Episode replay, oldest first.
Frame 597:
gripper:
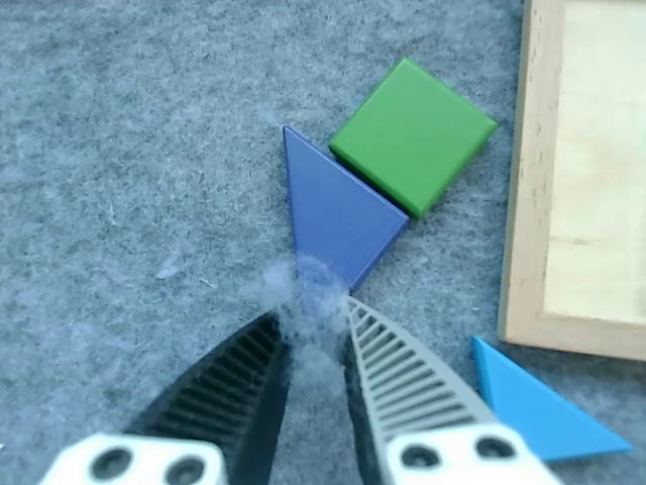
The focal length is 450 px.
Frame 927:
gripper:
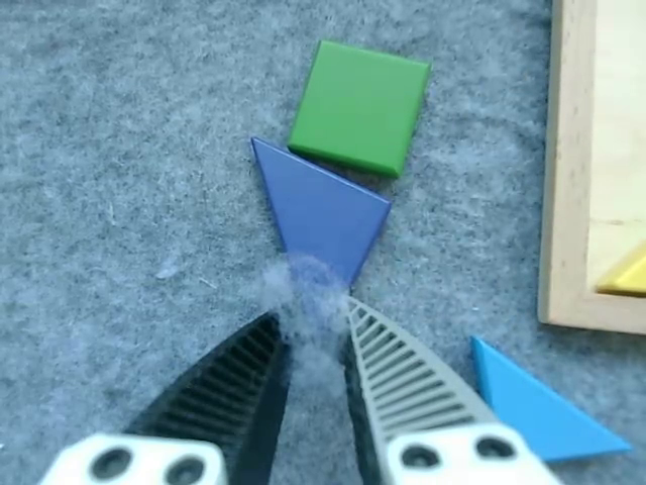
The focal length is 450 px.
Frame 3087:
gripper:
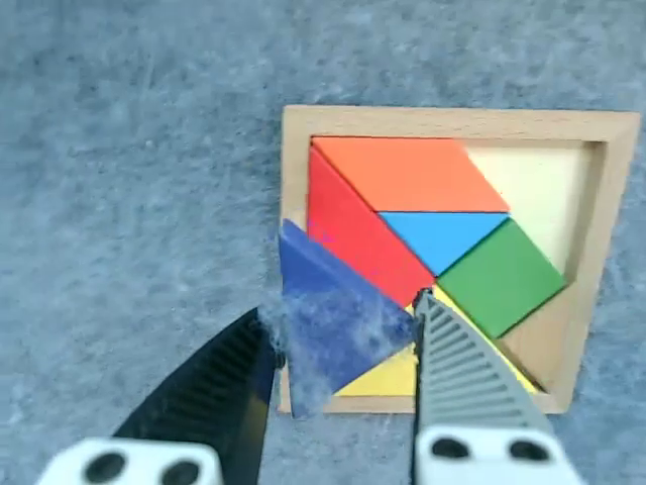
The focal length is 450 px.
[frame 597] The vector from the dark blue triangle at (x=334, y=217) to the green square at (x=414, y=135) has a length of 3.2 cm.
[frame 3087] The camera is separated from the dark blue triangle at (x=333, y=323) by 11.2 cm.
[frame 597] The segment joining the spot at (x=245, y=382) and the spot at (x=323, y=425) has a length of 4.3 cm.
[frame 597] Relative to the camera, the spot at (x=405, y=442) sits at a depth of 7.2 cm.
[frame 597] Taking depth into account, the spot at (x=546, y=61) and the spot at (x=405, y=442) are 11.5 cm apart.
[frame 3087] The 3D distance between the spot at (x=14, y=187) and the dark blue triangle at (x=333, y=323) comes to 13.2 cm.
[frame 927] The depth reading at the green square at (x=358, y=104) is 13.3 cm.
